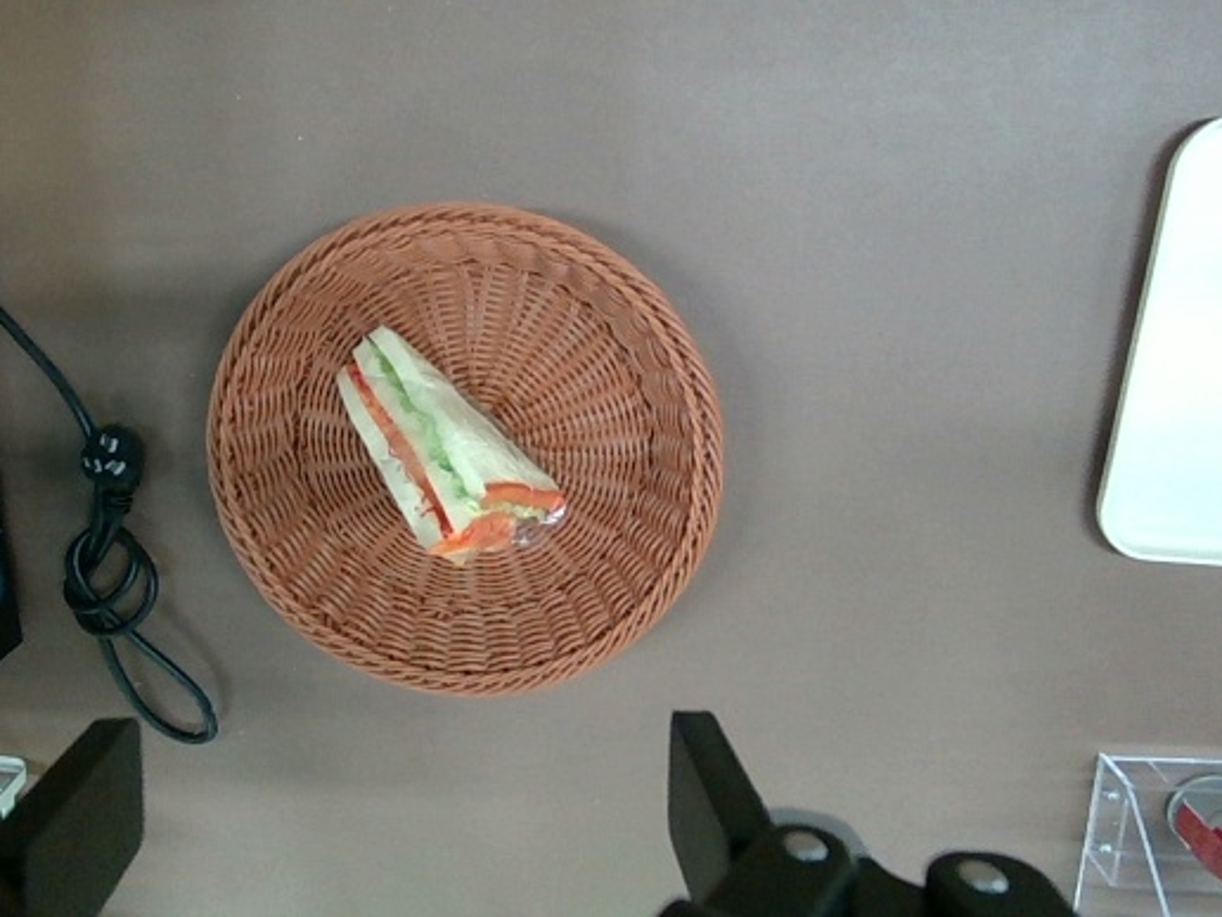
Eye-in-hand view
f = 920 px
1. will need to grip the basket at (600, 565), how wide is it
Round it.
29 cm
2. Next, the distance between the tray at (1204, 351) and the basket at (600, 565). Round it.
38 cm
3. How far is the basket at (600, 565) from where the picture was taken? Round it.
56 cm
